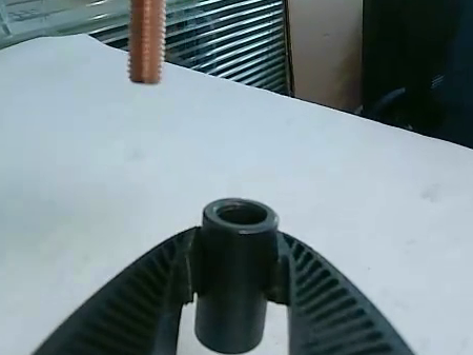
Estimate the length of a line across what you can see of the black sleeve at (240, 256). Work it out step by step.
True size ~ 4.2 cm
Edge pixels: (240, 199), (240, 353)
Apparent size = 353 - 199 = 154 px
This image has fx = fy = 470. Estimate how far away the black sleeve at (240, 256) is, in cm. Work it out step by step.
Distance = focal length * true size / apparent size = 470 * 4.2 / 154 = 12.8 cm
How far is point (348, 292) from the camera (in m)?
0.103
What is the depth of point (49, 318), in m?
0.265
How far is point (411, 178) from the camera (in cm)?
38.6
